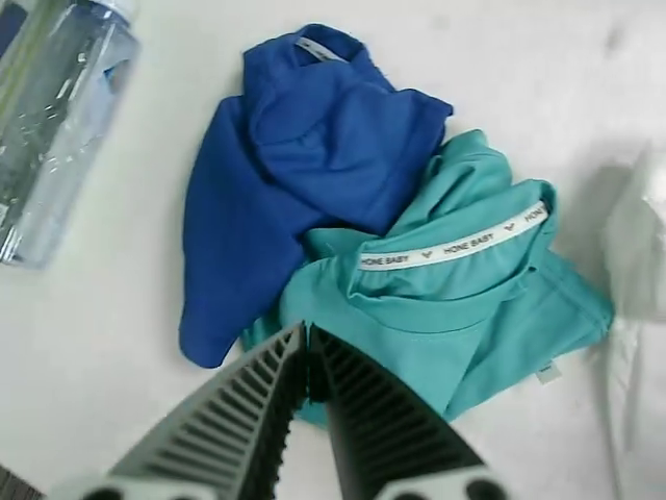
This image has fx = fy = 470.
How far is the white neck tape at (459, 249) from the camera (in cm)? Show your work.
Real span ≈ 10.8 cm
Edges: (364, 270), (548, 216)
Apparent span = √((548 − 364)² + (270 − 216)²) = 192 px
Distance = focal length × real span / apparent span = 470 × 10.8 / 192 = 26.4 cm
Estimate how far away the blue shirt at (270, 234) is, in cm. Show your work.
Real span ≈ 24.0 cm
Edges: (201, 365), (367, 52)
Apparent span = √((367 − 201)² + (365 − 52)²) = 354 px
Distance = focal length × real span / apparent span = 470 × 24.0 / 354 = 31.9 cm
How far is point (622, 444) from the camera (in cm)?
27.5
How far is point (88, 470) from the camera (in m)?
0.352
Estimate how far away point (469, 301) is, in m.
0.263
